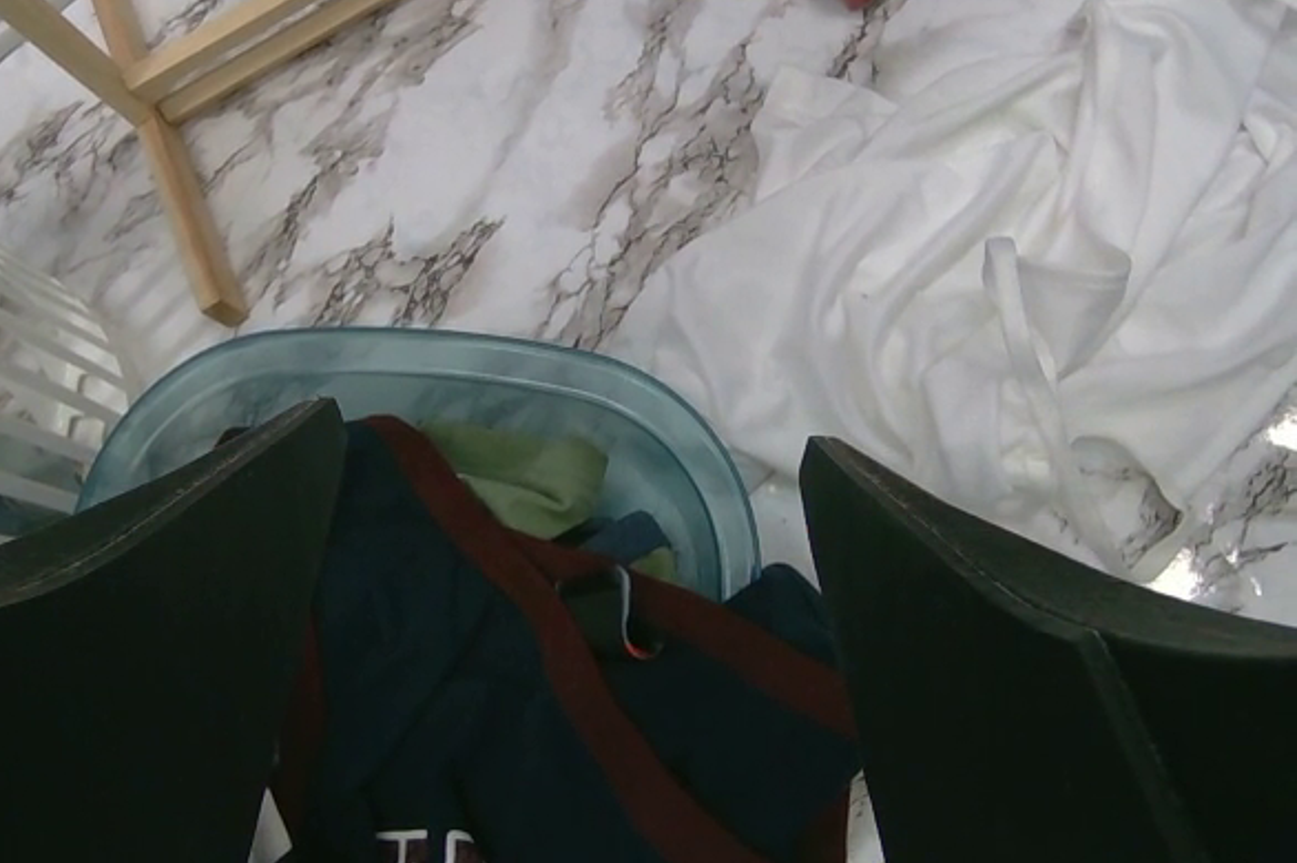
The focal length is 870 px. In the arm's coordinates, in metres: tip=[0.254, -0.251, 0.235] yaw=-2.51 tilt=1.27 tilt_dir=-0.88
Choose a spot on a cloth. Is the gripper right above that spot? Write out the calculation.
Cloth: pixel (1010, 282)
Spot straight below the gripper: (656, 576)
Offset right in the image ~ 0.124 m
Offset up in the image ~ 0.094 m
Image right, in the arm's axes = (cos(yaw), sin(yaw)) = (cos(-2.51), sin(-2.51)) = (-0.807, -0.590)
Image up, in the arm's axes = (-sin(yaw), cos(yaw)) = (0.590, -0.807)
Move = offset right * image right + offset up * image up = 0.124 * (-0.807, -0.590) + 0.094 * (0.590, -0.807) = (-0.045, -0.149) m
Target = tip + move = (0.254, -0.251) + (-0.045, -0.149) = (0.209, -0.400) m
Distance to move = sqrt((-0.045)**2 + (-0.149)**2) = 0.156 m
Lined up (within 0.02 m)? 0.156 >= 0.02, so no
